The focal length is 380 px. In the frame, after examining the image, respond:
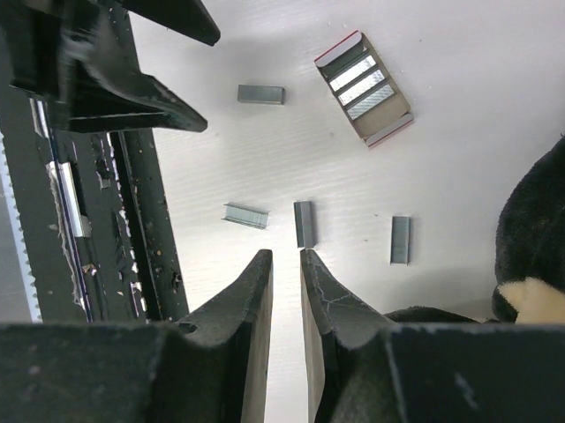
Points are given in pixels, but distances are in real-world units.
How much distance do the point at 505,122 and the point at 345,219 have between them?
0.131 m

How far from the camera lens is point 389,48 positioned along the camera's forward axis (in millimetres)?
278

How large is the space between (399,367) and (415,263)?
0.880 feet

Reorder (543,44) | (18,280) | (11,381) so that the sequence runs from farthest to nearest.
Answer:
(18,280) > (543,44) > (11,381)

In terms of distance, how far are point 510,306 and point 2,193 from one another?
17.08 inches

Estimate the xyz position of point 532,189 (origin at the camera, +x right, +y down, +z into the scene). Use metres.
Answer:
(0.146, -0.013, 0.218)

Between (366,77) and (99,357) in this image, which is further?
(366,77)

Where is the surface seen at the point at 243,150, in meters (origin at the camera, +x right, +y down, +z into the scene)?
(-0.032, -0.050, 0.311)

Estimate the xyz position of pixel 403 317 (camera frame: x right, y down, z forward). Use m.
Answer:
(0.077, 0.068, 0.241)

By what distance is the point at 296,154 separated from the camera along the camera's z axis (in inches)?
11.84

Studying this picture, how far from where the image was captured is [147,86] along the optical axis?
18.9cm

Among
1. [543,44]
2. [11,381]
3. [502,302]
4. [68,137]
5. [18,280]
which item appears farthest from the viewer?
[18,280]

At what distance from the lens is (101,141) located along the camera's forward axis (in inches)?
13.47

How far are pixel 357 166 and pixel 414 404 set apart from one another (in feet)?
0.880

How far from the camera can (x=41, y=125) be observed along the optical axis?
1.153 ft

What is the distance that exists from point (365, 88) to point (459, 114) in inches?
2.72

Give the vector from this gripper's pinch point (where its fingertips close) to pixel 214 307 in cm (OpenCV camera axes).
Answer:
(-1.7, 0.5, -6.0)

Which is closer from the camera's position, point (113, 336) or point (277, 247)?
point (113, 336)

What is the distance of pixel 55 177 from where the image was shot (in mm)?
352

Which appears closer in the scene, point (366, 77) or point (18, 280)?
point (366, 77)

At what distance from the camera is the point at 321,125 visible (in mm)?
294

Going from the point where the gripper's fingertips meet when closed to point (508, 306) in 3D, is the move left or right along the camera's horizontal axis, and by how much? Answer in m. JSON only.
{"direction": "right", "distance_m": 0.127}

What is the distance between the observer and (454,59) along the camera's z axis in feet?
0.878

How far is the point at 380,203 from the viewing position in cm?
28.8

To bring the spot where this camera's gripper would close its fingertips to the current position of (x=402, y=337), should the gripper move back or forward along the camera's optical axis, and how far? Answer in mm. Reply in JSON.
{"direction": "back", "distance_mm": 116}

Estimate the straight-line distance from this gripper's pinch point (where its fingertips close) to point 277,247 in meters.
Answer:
0.161

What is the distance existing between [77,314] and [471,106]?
1.245 ft
